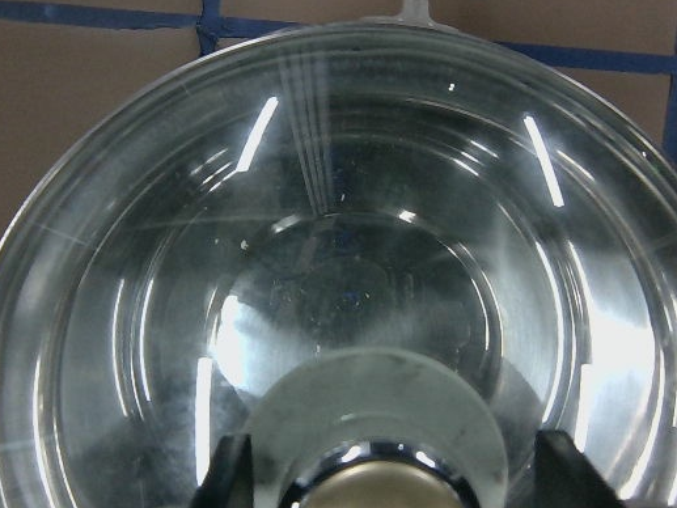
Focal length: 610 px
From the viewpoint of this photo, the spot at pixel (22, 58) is 30.1 cm away.
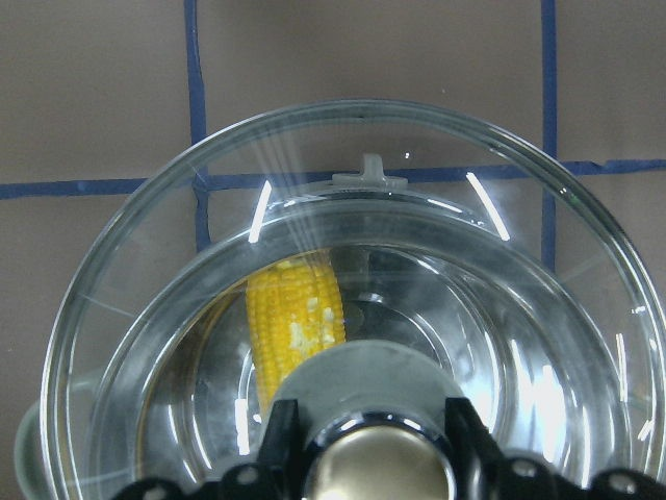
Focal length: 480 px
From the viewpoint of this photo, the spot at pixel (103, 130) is 31.9 cm away.
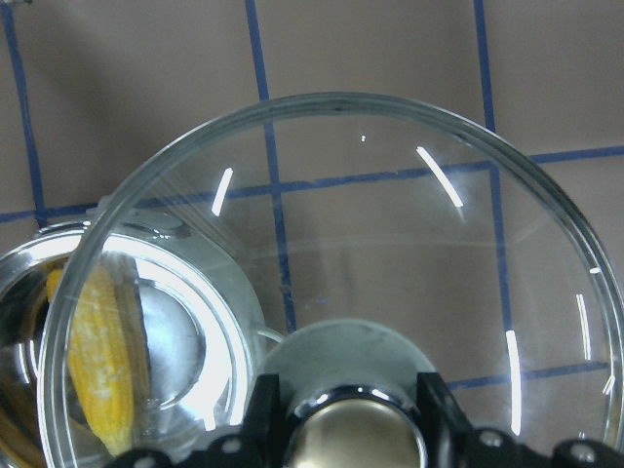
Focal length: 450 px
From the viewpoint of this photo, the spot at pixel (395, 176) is 47.5 cm away.
